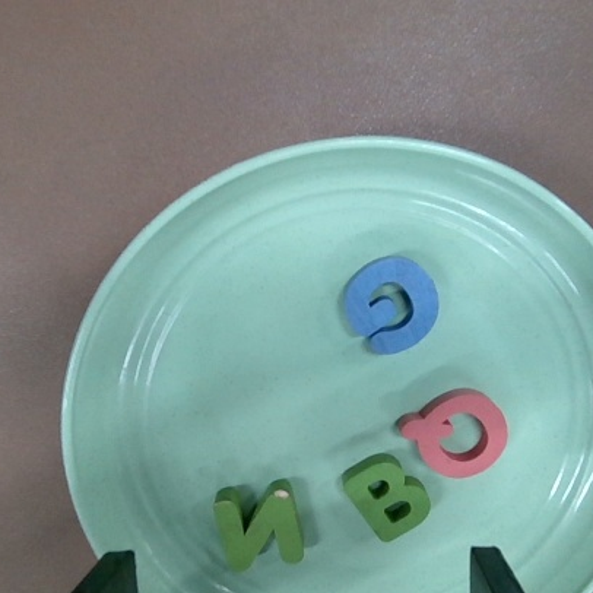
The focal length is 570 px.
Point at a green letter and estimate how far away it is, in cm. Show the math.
Position in the image: (387, 497)
Opposite edges: (363, 460), (412, 527)
Size in the image = √((412 − 363)² + (527 − 460)²) = 83 px
Physical size ≈ 3.2 cm
Depth = focal length × physical size / size in the image = 570 × 3.2 / 83 = 22.0 cm
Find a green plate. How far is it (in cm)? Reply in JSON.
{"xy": [222, 371], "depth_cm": 19.9}
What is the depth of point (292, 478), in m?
0.211
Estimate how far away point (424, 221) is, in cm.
18.3
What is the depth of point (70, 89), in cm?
17.7
